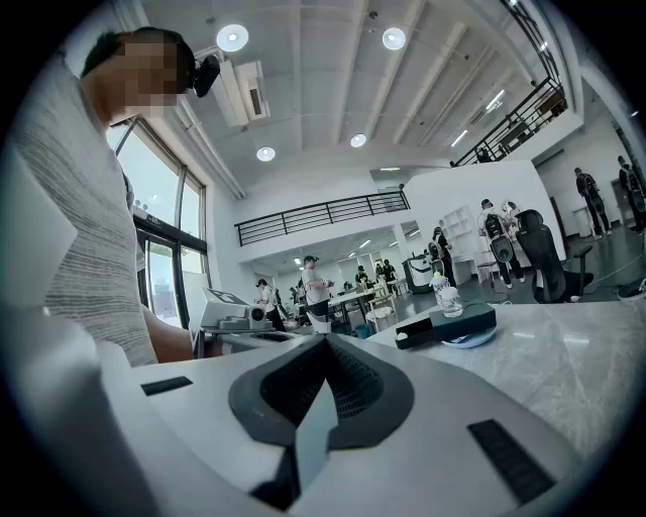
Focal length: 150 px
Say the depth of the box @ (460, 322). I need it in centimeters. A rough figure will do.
42 centimeters

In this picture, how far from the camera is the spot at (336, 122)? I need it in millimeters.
3799 millimeters

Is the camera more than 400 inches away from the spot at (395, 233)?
no

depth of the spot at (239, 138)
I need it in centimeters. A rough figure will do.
340 centimeters

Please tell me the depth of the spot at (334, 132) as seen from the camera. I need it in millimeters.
4227 millimeters

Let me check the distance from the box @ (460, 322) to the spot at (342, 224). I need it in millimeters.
4434 millimeters

